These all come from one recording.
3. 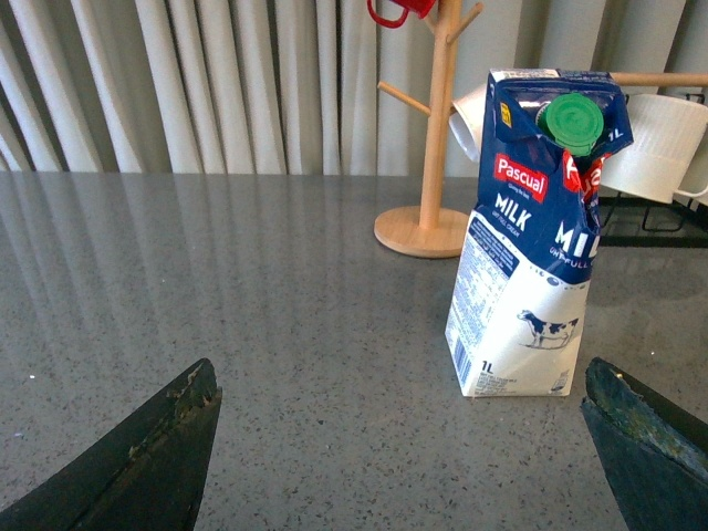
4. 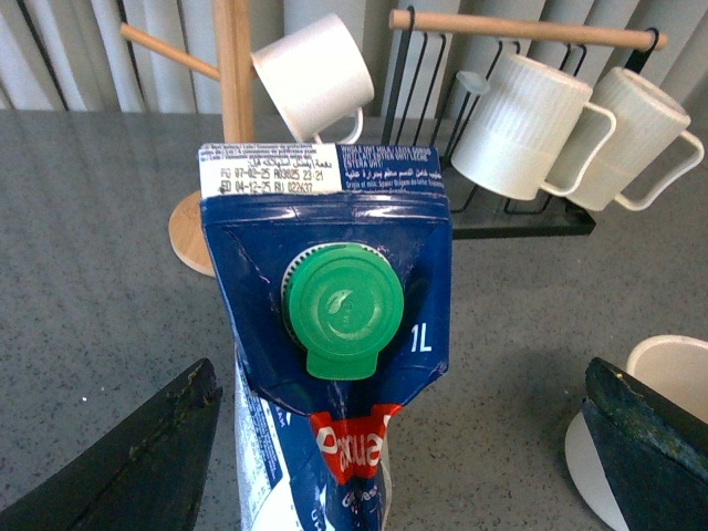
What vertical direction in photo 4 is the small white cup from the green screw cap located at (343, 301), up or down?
Up

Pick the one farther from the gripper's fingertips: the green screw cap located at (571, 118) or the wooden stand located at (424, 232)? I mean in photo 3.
The wooden stand

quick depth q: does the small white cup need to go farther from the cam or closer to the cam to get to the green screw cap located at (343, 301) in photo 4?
Closer

